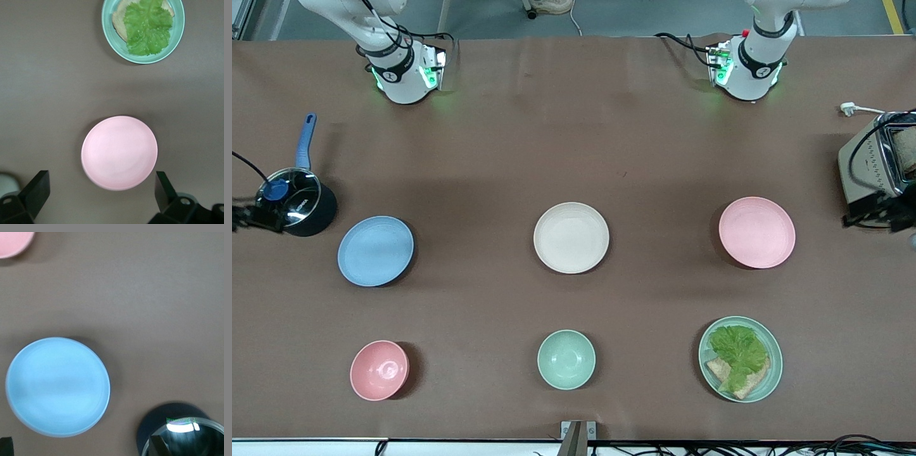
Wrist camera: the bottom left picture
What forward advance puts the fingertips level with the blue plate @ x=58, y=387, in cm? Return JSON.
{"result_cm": 27.7}
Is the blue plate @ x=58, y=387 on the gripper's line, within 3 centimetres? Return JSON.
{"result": false}
